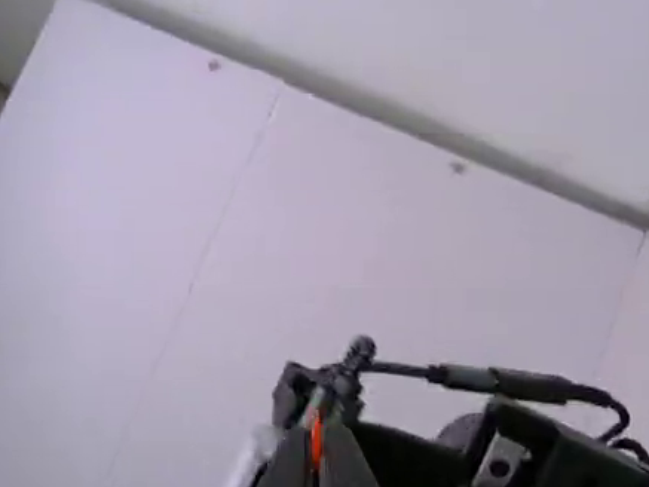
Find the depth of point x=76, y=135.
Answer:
89.2 cm
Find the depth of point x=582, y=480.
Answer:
16.9 cm
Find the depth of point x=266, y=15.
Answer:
78.2 cm
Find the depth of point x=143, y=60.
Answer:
90.9 cm
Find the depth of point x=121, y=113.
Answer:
89.8 cm
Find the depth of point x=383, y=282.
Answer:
87.7 cm
